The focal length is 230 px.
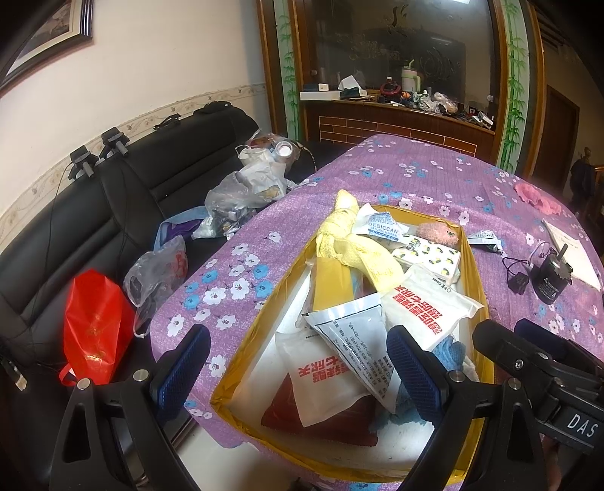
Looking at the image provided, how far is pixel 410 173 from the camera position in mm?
480

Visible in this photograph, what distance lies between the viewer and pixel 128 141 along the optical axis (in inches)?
31.33

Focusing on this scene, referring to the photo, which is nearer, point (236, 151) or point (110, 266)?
point (110, 266)

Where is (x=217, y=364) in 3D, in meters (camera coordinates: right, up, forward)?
(-0.075, -0.097, 0.192)

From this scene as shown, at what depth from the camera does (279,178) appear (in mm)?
1084

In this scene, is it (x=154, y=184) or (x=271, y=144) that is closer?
(x=154, y=184)

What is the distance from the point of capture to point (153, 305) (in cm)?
60.9

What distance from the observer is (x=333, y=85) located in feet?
3.943

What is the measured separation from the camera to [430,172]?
0.487m

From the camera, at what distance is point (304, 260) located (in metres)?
0.244

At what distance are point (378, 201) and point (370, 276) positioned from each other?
0.678 feet

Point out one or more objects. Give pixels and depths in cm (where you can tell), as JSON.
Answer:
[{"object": "black sofa", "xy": [113, 211], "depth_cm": 70.4}, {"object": "yellow cloth", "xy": [350, 241], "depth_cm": 21.4}, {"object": "red bag", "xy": [96, 328]}, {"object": "yellow box", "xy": [476, 279], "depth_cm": 19.0}]

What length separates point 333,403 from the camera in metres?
0.131

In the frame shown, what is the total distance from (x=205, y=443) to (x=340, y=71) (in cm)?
193.2

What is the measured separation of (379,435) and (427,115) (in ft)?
4.465

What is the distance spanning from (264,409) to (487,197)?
58.6 centimetres

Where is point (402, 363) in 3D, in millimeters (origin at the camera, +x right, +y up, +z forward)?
(44, -43, 84)

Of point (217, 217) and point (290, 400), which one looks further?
point (217, 217)
